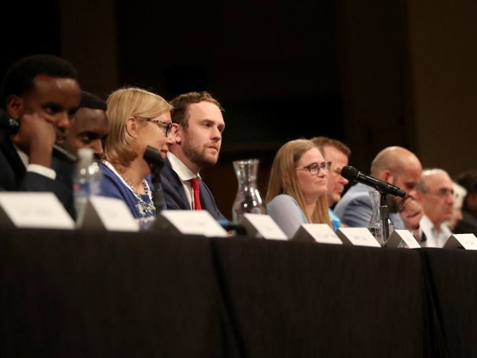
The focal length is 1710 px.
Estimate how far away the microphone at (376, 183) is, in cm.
603.1
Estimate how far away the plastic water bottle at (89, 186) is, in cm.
351.6
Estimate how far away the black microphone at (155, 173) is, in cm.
444.9
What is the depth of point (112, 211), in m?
3.105
